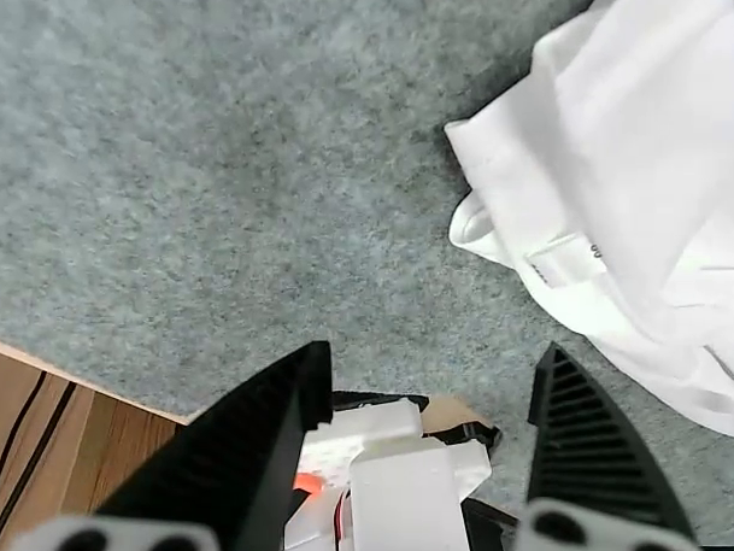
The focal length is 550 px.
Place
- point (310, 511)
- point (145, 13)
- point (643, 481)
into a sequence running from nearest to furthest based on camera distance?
1. point (643, 481)
2. point (145, 13)
3. point (310, 511)

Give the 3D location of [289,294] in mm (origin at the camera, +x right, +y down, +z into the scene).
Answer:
(-26, 6, 181)

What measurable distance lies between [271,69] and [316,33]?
1.3 cm

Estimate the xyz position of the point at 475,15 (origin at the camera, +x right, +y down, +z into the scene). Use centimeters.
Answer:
(2.4, -5.8, 12.4)

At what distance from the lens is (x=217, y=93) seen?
0.425 feet

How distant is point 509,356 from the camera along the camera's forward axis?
0.22 meters

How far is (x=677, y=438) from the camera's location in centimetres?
29.0

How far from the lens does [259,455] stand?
9.4 centimetres

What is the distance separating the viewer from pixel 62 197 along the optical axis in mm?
145

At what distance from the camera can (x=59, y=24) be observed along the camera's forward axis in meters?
0.12

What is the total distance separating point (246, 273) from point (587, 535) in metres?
0.12

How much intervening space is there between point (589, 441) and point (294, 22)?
10.2cm

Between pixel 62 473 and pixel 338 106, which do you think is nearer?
pixel 338 106

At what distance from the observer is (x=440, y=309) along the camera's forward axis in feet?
0.64

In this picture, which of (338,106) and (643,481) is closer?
(643,481)

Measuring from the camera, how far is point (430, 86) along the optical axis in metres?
0.14

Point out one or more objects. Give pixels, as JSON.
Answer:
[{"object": "white shirt", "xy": [655, 166]}]

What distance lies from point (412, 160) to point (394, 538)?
0.477 ft
